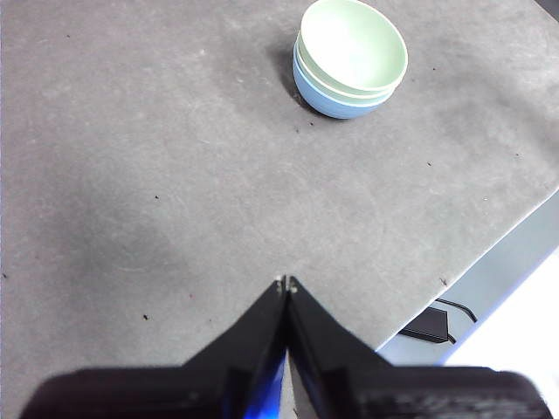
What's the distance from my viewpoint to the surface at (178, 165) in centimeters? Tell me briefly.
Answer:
It's about 43.6cm away.
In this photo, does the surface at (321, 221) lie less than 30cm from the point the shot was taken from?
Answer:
no
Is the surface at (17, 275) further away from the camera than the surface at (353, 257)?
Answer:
no
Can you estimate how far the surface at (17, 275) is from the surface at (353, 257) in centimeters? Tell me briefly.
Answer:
Just about 32.3cm.
